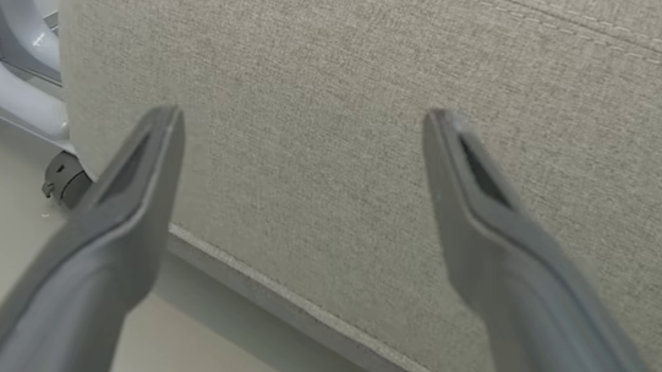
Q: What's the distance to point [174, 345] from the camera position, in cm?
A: 46.5 cm
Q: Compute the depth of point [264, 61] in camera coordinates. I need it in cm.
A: 28.2 cm
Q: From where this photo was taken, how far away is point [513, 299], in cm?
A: 7.8 cm
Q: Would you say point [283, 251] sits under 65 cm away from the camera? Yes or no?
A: yes
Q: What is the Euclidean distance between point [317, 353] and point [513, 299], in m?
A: 0.419 m
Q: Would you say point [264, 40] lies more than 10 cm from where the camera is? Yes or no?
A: yes
